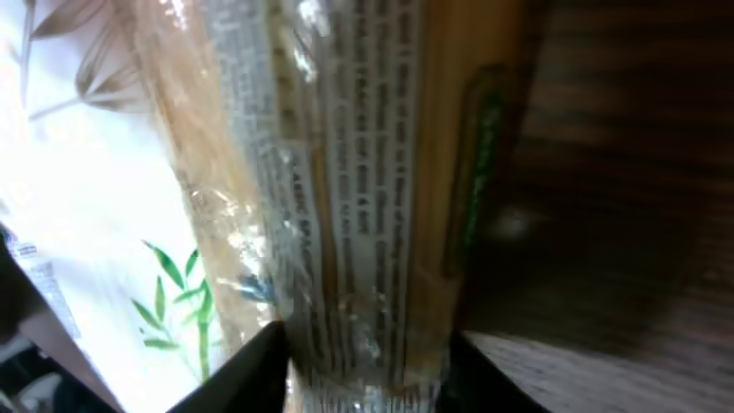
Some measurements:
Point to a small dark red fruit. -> Not found.
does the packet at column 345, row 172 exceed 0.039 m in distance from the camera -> Yes.
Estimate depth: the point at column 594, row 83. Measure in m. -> 0.062 m.
